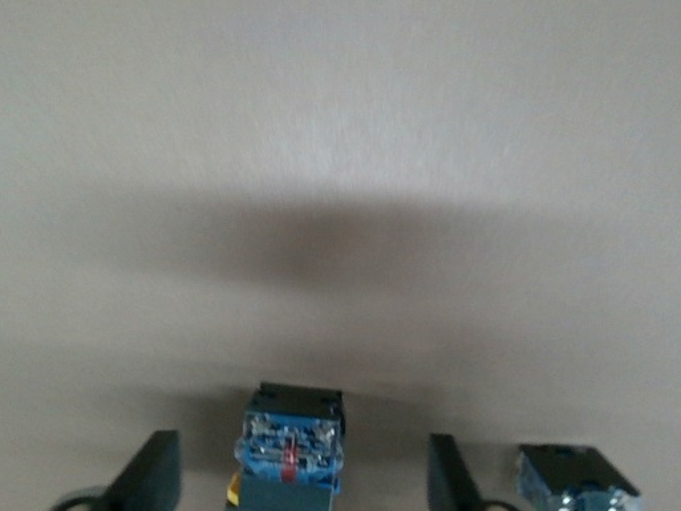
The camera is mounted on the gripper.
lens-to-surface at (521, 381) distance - 196 millimetres
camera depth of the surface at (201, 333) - 198 millimetres
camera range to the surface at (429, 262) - 192 millimetres
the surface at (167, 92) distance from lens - 187 millimetres
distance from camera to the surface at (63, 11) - 185 millimetres
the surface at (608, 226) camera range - 188 millimetres
